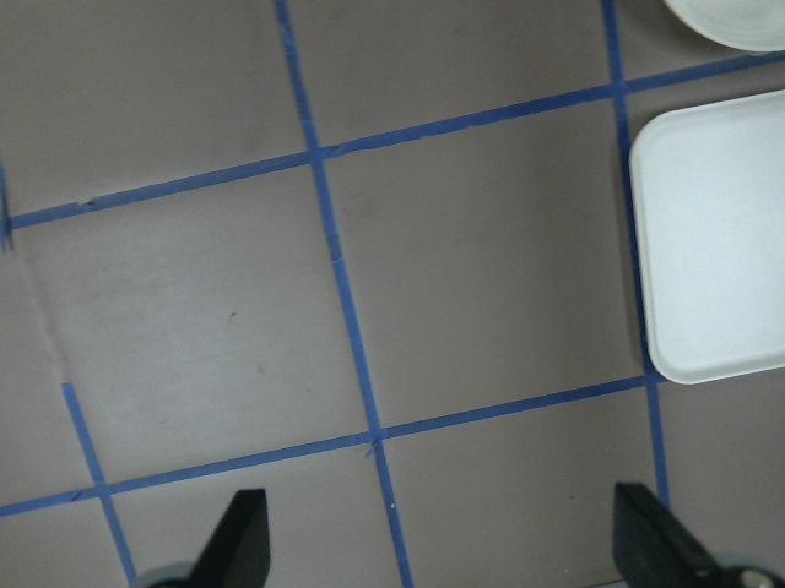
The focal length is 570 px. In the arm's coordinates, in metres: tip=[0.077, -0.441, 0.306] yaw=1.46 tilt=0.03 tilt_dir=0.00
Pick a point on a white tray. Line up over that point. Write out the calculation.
White tray: at (707, 164)
Spot straight below the gripper: (409, 310)
Gap right in the image ≈ 0.238 m
Gap up in the image ≈ 0.114 m
Image right, in the arm's axes = (cos(yaw), sin(yaw)) = (cos(1.46), sin(1.46)) = (0.111, 0.994)
Image up, in the arm's axes = (-sin(yaw), cos(yaw)) = (-0.994, 0.111)
Move = gap right · image right + gap up · image up = 0.238 · (0.111, 0.994) + 0.114 · (-0.994, 0.111) = (-0.087, 0.249) m
Goal = tip + move = (0.077, -0.441) + (-0.087, 0.249) = (-0.010, -0.192) m
Distance to move = √((-0.087)² + 0.249²) = 0.264 m
Lined up already (within 0.02 m)? 0.264 ≥ 0.02, so no
